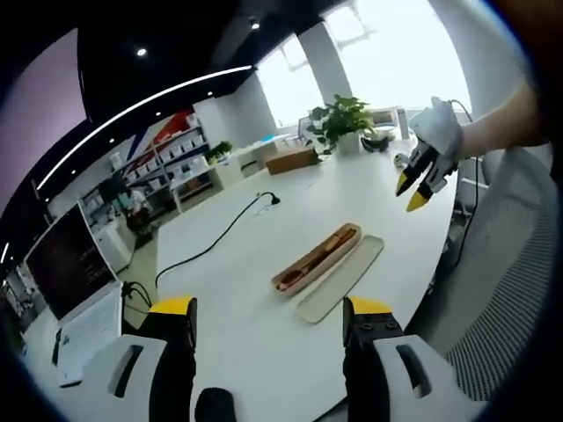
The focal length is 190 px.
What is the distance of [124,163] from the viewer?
165.87 inches

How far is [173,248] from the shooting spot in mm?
691

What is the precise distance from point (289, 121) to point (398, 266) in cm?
407.3

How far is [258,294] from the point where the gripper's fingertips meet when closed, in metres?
0.272

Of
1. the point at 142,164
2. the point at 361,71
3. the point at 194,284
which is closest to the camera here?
the point at 194,284

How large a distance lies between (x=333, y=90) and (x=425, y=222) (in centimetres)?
286.3

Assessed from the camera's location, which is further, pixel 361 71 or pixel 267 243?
pixel 361 71

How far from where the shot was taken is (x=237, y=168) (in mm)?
3067

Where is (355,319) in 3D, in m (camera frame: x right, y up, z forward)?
(0.041, -0.055, 0.079)

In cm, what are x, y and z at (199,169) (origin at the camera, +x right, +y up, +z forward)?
(-142.0, 81.7, 317.2)

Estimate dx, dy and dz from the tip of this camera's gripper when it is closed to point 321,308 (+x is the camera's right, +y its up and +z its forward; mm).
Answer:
(82, -116, 165)

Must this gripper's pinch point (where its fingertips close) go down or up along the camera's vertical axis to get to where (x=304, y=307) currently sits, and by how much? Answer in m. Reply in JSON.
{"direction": "down", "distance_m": 0.119}

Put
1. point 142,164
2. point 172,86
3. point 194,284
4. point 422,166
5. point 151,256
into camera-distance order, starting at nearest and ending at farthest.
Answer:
1. point 422,166
2. point 194,284
3. point 151,256
4. point 172,86
5. point 142,164

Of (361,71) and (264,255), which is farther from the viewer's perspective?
(361,71)

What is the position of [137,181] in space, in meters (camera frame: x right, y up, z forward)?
(-4.228, 0.974, 4.475)

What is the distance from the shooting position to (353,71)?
194.1 cm

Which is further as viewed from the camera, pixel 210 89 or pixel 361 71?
pixel 210 89

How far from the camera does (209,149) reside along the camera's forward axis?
16.742ft

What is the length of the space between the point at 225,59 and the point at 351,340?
4.802 m

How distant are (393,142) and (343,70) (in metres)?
1.939

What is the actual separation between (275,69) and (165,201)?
15.220 ft

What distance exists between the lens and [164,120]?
14.620 feet

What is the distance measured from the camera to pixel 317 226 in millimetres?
511

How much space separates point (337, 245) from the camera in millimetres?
398

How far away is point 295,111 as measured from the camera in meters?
3.470

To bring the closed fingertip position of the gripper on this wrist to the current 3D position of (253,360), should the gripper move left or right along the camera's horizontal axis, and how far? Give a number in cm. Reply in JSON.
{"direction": "left", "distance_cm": 3.4}

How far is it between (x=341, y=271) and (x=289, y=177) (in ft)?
2.306
